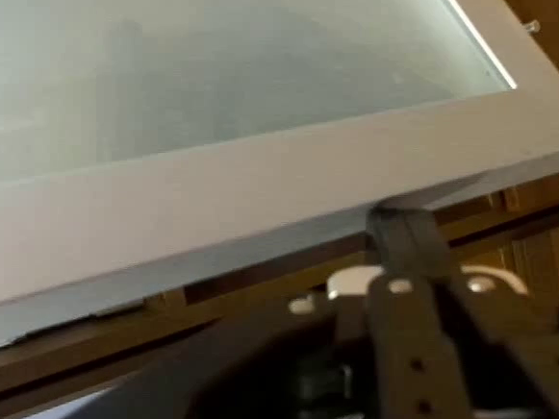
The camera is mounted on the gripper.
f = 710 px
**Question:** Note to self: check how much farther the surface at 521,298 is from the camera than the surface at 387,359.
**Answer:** around 2.6 cm

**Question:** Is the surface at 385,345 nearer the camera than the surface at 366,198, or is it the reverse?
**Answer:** the surface at 385,345

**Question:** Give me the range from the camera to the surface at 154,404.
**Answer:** around 9.7 cm

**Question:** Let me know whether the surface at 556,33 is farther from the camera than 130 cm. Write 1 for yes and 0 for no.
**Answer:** 0

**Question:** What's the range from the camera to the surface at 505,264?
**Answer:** around 70.0 cm

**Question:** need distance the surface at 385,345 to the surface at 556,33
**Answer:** around 71.8 cm

